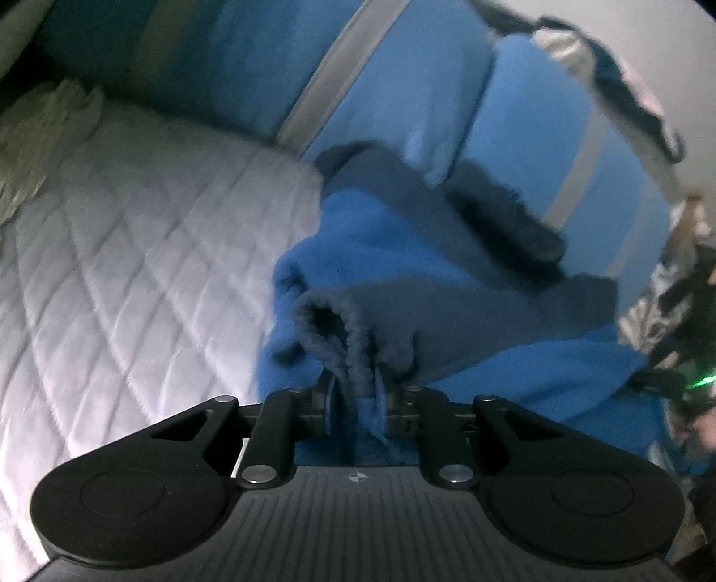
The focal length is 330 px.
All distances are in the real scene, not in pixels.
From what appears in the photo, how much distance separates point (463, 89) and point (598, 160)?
0.885ft

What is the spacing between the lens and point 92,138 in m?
0.204

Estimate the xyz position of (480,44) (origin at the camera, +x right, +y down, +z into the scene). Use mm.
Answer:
(166, -346, 327)

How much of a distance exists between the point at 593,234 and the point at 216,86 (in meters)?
0.606

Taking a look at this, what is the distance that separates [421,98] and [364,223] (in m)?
0.214

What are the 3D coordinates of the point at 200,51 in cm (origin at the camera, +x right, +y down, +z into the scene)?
(-16.6, -26.3, 24.9)

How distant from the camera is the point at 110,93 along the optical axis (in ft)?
0.837

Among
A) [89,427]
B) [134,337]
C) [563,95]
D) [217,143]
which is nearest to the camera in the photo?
[89,427]

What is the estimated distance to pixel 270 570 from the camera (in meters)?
0.037

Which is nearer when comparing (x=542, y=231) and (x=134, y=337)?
(x=134, y=337)

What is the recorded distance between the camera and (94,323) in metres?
0.131

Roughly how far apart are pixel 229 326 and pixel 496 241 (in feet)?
0.956

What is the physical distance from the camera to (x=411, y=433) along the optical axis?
92 mm

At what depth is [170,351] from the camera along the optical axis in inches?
5.84

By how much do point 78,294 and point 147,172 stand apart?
0.449ft

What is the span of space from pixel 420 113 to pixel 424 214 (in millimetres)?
151

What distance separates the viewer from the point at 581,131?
1.255 feet

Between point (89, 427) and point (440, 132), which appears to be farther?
point (440, 132)

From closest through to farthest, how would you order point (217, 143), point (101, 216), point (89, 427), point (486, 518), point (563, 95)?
point (486, 518), point (89, 427), point (101, 216), point (217, 143), point (563, 95)

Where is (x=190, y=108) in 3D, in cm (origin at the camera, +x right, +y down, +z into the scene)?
(-19.3, -22.2, 30.3)

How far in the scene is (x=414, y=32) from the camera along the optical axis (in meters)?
0.289

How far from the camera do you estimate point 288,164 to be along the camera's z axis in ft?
1.127

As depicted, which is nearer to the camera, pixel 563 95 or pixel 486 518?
pixel 486 518
